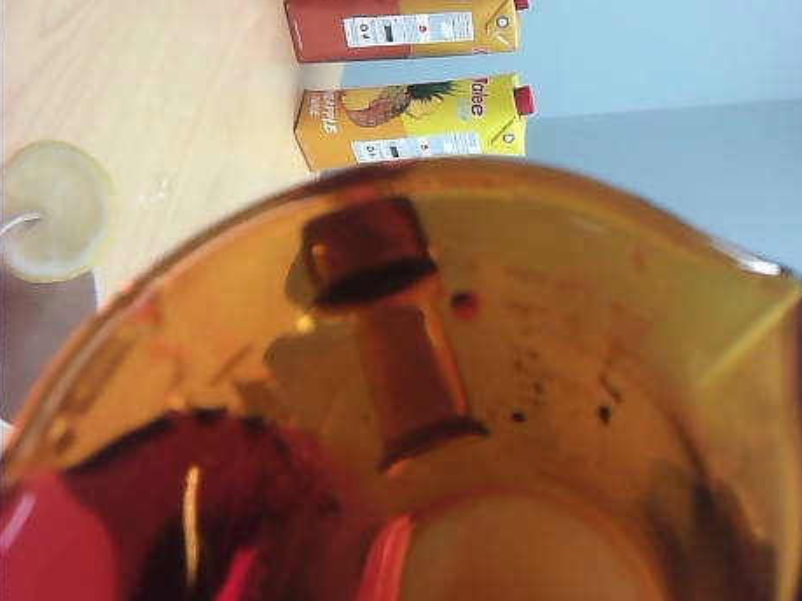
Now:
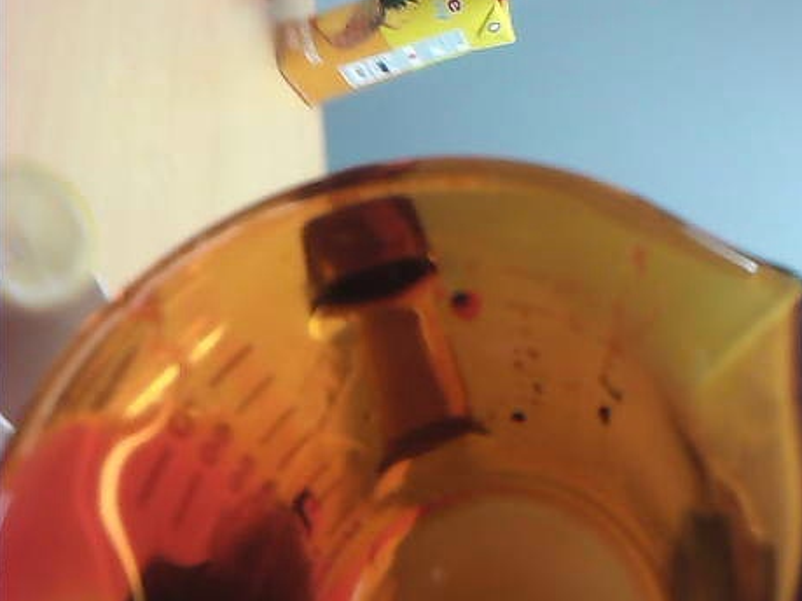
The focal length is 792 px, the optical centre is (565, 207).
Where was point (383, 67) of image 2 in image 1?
[394, 151]
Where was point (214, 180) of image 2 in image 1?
[208, 219]
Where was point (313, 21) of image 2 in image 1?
[339, 95]
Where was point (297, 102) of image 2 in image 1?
[302, 164]
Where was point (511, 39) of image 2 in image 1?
[521, 152]
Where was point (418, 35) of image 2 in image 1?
[435, 129]
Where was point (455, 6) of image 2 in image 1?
[477, 110]
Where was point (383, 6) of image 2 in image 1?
[410, 95]
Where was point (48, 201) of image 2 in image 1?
[74, 188]
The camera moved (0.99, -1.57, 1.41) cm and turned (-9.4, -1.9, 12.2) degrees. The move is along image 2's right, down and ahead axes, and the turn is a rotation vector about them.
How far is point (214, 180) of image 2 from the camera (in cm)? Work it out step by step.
Match in image 1: (208, 219)
Lens distortion: small
Corrected for the turn = (208, 219) rotated by (9.4, 1.9, -12.2) degrees = (235, 162)
Parallax in x = 235 - 214 = 21 px
Pixels from centre = 235 - 565 = -330 px
Depth = (focal length * move right - pixels from centre * move ahead) / parallax = (792 * 0.99 - (-330) * 1.41) / 21 = (784.08 - (-465.3)) / 21 = 1249.38 / 21 = 59.5 cm
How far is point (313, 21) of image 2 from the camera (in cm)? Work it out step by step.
Match in image 1: (339, 95)
Lens distortion: small
Corrected for the turn = (339, 95) rotated by (9.4, 1.9, -12.2) degrees = (327, 10)
Parallax in x = 327 - 313 = 14 px
Pixels from centre = 327 - 565 = -238 px
Depth = (focal length * move right - pixels from centre * move ahead) / parallax = (792 * 0.99 - (-238) * 1.41) / 14 = (784.08 - (-335.58)) / 14 = 1119.66 / 14 = 80.0 cm
